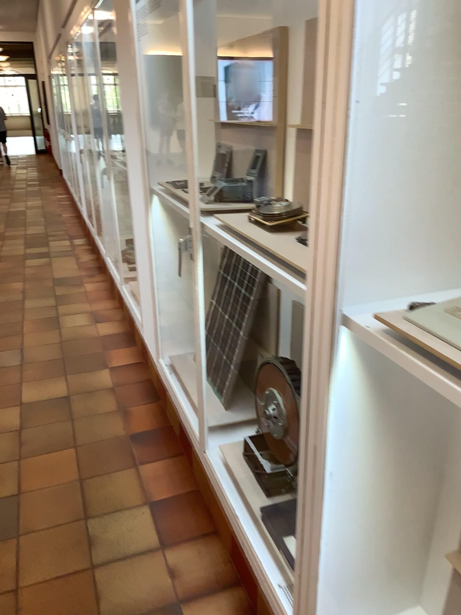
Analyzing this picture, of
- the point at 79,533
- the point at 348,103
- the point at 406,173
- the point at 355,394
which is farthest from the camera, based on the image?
the point at 79,533

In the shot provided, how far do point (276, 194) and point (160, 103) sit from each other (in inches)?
40.1

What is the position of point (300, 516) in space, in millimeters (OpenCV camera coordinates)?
(168, 513, 1218)

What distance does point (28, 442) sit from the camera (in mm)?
2504

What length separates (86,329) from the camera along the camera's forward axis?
373 centimetres

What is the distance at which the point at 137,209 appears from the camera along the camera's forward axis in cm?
288

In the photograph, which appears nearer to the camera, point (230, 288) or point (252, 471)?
point (252, 471)

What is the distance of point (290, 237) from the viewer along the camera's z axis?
1.40 meters

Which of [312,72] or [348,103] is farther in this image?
[312,72]

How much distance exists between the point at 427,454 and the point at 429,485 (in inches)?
4.2

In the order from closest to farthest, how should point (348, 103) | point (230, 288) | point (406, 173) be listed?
point (348, 103) → point (406, 173) → point (230, 288)

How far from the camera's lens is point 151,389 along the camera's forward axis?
9.70 feet

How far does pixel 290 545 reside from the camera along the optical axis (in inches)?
61.7

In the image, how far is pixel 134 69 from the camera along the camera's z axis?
256 cm

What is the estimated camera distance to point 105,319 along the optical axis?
389cm

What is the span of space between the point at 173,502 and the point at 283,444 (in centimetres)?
60

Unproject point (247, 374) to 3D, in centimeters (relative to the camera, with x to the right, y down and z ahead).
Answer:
(9, 37, 255)

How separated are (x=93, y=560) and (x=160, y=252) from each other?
148cm

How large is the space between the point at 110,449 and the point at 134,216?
128 centimetres

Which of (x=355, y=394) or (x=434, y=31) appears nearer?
(x=434, y=31)

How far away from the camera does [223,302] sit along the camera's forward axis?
98.8 inches

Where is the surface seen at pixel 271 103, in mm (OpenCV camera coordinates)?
(153, -720, 1870)

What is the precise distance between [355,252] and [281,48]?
43.7 inches
